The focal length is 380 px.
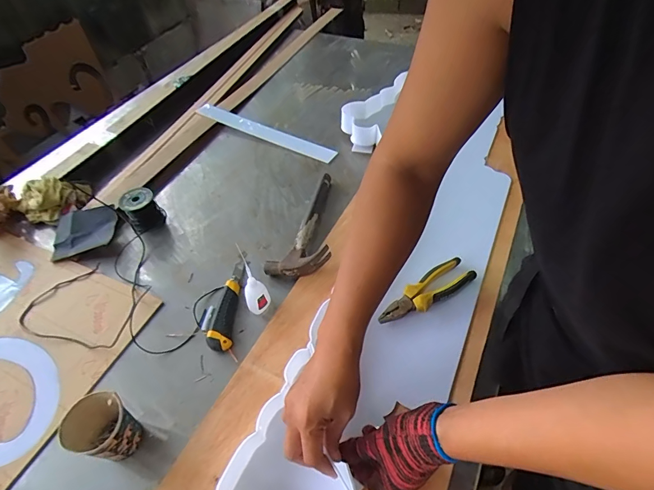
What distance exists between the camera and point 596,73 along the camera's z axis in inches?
9.02

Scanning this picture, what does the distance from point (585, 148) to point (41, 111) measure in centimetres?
190.3

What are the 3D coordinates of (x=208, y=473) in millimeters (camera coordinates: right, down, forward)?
(-159, 306, 510)

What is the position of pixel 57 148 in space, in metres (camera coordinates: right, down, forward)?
(-0.732, -0.263, 1.036)

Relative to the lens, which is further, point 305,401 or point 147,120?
point 147,120

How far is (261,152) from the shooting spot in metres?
1.010

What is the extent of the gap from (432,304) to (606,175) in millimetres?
437

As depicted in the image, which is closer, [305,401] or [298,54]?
[305,401]

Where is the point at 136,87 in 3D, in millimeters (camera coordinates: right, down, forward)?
(-1057, -873, 2117)

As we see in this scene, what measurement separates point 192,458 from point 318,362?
0.808 ft

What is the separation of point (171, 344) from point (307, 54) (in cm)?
119.3

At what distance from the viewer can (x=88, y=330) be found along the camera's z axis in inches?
26.64

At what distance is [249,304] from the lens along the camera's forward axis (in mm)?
658

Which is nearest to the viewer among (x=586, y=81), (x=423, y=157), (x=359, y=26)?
(x=586, y=81)

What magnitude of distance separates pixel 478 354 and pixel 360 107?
0.691 meters

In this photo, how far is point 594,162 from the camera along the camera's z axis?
247 millimetres

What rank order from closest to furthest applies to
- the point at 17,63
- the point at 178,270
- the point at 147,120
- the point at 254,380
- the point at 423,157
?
the point at 423,157, the point at 254,380, the point at 178,270, the point at 147,120, the point at 17,63

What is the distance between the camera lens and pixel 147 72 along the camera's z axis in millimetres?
2248

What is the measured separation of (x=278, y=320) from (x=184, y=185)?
1.550 ft

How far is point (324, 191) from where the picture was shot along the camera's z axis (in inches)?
34.67

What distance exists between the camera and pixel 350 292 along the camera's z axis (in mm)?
449

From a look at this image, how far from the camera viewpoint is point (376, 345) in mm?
604

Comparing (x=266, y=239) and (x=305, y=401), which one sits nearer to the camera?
(x=305, y=401)
